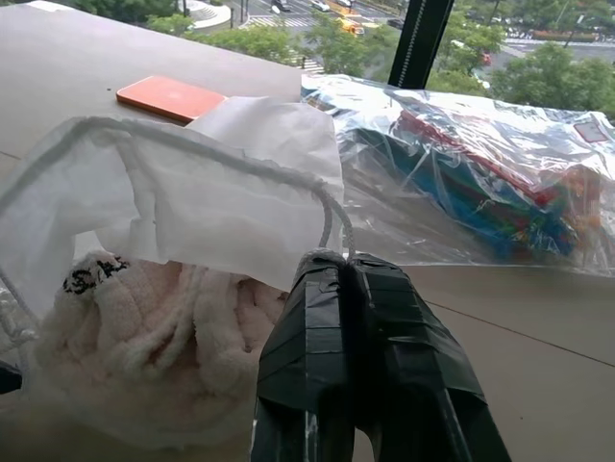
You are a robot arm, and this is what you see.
**How far away from the viewer does point 553,261 sit? Use cm.**
30.8

**How much distance lies between point 120,302 and point 510,269, point to point? Use cm.**
27.9

**How far does point 510,269 lie from the point of view of this shot? Use cm.**
29.6

**How far does the camera sit from point 471,243? Use cm.**
31.1

**Is the distance from the camera to point 120,302 greater than the distance to point 444,231? Return a boolean.**
false

